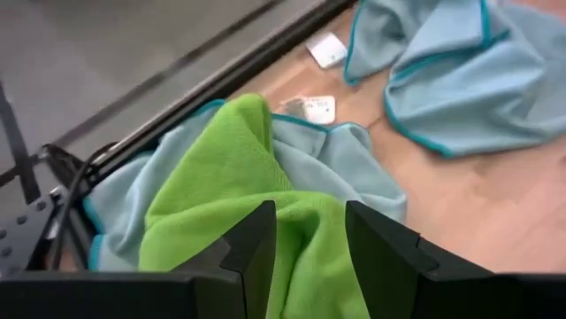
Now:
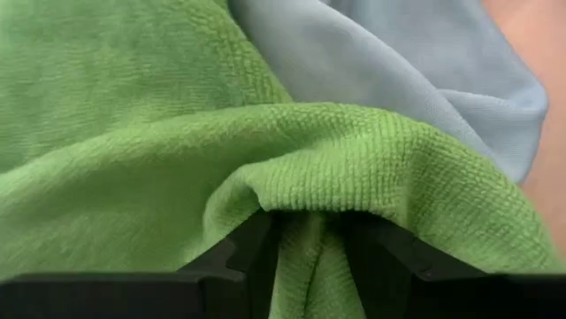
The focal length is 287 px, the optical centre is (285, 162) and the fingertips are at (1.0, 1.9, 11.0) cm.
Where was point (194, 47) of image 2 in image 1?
[258, 167]
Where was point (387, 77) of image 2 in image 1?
[334, 186]
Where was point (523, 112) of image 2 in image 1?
[392, 201]
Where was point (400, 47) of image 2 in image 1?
[345, 174]
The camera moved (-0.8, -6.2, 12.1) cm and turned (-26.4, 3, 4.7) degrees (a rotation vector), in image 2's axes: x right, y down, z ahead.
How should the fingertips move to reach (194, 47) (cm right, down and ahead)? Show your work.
Match in image 1: (258, 167)
Lens distortion: small
Corrected for the turn = (258, 167) rotated by (26.4, -3, -4.7) degrees = (233, 29)
Disparity in x = 233 − 194 = 39 px
Pixels from centre = 233 − 285 = -52 px
Depth = (focal length × move right − pixels from centre × move ahead) / disparity = (287 × (-0.8) − (-52) × 12.1) / 39 = (-229.6 − (-629.2)) / 39 = 399.6 / 39 = 10.2 cm
Right of the camera = (x − centre x) × depth / focal length = (194 − 285) × 10.2 / 287 = -3.2 cm
Down from the camera = (y − centre y) × depth / focal length = (47 − 162) × 10.2 / 287 = -4.1 cm
Offset = (right, down, depth) − fingertips = (-3.2, -4.1, 10.2) − (1.0, 1.9, 11.0) = (-4.2, -6.0, -0.8) cm
Between the fingers? no
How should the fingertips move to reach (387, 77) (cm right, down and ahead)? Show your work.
Match in image 1: (334, 186)
Lens distortion: small
Corrected for the turn = (334, 186) rotated by (26.4, -3, -4.7) degrees = (318, 45)
Disparity in x = 318 − 387 = -69 px
Pixels from centre = 318 − 285 = 33 px
Depth = (focal length × move right − pixels from centre × move ahead) / disparity = (287 × (-0.8) − 33 × 12.1) / (-69) = (-229.6 − 399.3) / (-69) = -628.9 / (-69) = 9.1 cm
Right of the camera = (x − centre x) × depth / focal length = (387 − 285) × 9.1 / 287 = 3.2 cm
Down from the camera = (y − centre y) × depth / focal length = (77 − 162) × 9.1 / 287 = -2.7 cm
Offset = (right, down, depth) − fingertips = (3.2, -2.7, 9.1) − (1.0, 1.9, 11.0) = (2.2, -4.6, -1.9) cm
Between the fingers? no
